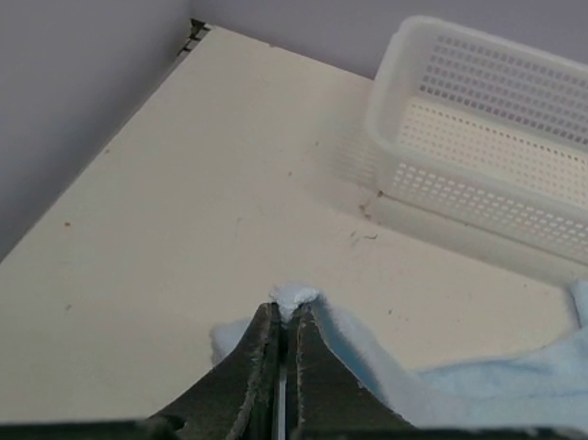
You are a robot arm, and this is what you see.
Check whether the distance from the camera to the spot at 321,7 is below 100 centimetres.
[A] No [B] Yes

B

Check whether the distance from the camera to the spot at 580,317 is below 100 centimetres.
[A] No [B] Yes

B

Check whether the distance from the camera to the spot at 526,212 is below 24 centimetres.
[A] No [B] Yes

A

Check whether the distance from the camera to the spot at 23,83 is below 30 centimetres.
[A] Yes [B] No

B

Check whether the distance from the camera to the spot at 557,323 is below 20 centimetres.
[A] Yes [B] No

B

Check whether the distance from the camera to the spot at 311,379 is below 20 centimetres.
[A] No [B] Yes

B

